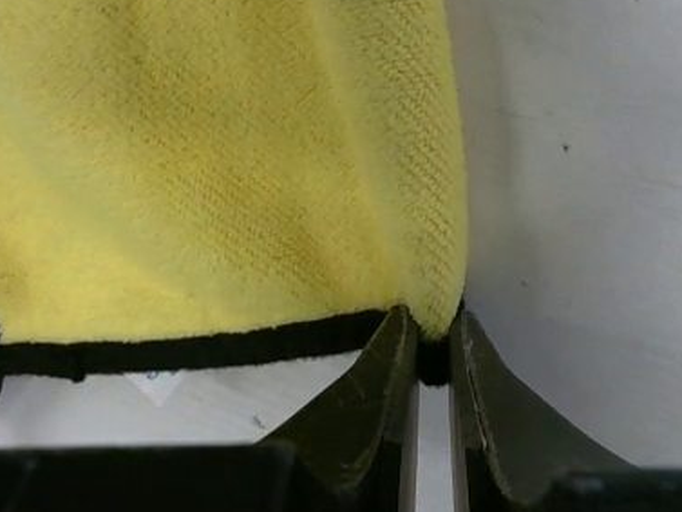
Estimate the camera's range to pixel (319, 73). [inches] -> 5.6 in
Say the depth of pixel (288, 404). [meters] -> 0.177 m
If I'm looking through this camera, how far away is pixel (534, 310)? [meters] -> 0.146 m
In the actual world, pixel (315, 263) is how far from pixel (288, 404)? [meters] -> 0.040 m
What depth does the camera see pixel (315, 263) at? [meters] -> 0.158 m
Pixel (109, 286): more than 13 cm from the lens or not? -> yes
